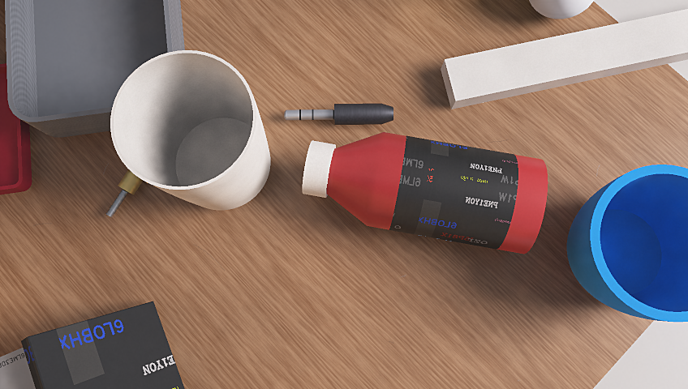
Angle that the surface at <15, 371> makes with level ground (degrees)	0 deg
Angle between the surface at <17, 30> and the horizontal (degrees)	90 deg
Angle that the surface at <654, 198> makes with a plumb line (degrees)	12 deg
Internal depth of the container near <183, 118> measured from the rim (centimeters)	8 cm
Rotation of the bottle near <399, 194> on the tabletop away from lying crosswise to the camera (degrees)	10 deg
